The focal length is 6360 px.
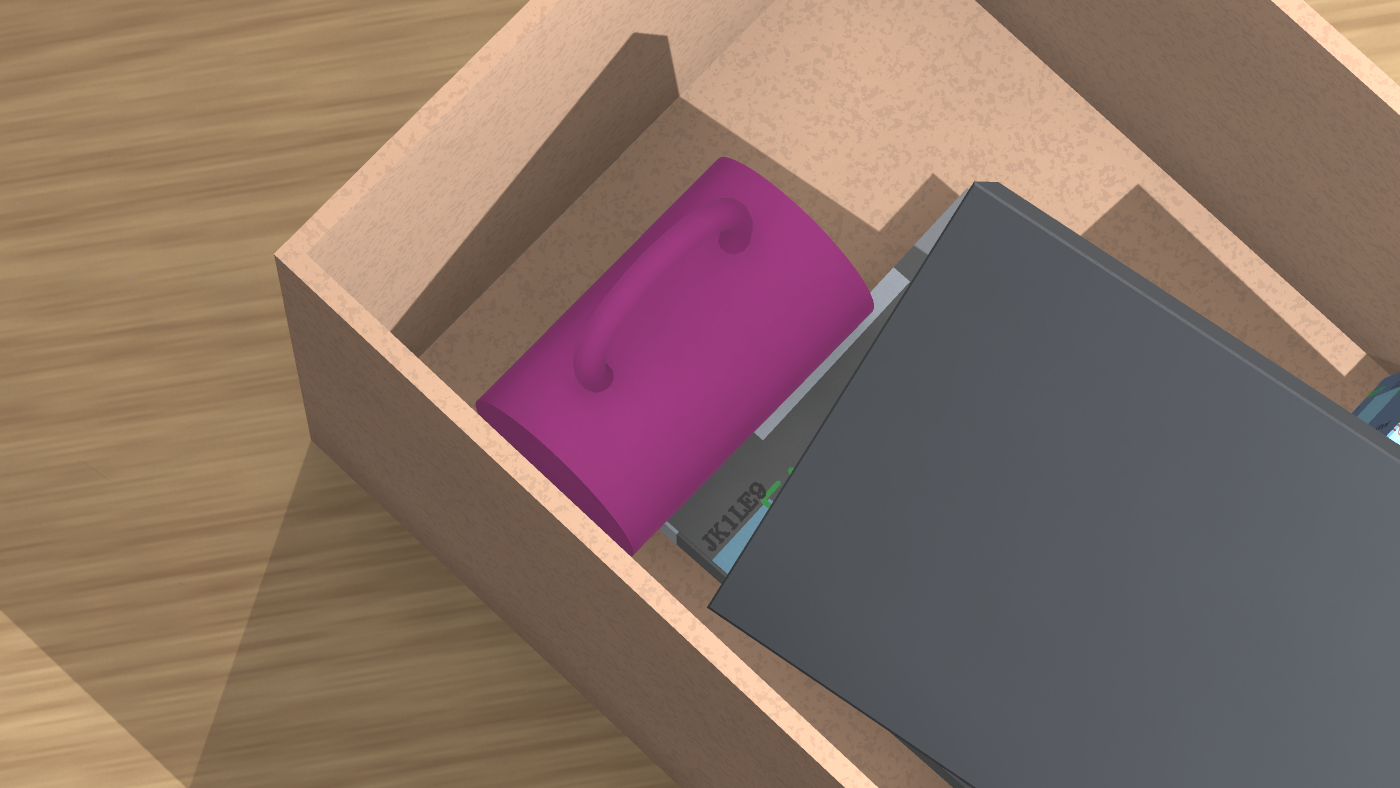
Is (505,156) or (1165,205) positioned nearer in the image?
(505,156)

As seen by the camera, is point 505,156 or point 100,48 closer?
point 505,156

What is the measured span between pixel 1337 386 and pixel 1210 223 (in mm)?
67

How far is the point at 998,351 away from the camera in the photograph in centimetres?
182.4

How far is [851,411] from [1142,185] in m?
0.25

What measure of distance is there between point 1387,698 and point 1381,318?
0.745ft

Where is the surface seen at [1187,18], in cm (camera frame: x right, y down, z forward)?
(14.6, -11.3, 191.0)

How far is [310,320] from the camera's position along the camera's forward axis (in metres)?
1.85

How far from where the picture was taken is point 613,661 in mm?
1914

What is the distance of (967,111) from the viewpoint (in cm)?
205.5

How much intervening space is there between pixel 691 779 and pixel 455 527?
0.363 ft

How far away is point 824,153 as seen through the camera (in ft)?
6.73

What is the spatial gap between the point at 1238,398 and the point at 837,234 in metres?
0.27

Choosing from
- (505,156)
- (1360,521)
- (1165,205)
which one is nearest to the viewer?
(1360,521)

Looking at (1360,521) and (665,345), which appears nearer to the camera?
(1360,521)

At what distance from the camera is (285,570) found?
79.46 inches

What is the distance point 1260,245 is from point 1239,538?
24.5cm

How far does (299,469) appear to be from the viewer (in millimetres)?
2026

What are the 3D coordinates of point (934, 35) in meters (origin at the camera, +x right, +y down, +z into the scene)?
(0.076, -0.116, 2.062)

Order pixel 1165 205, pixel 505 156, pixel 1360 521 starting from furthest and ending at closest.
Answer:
pixel 1165 205, pixel 505 156, pixel 1360 521

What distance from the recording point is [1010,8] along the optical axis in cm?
204.1

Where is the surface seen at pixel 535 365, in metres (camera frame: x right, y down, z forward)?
(-0.051, -0.009, 1.973)

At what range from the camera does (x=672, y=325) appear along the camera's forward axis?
196.5cm
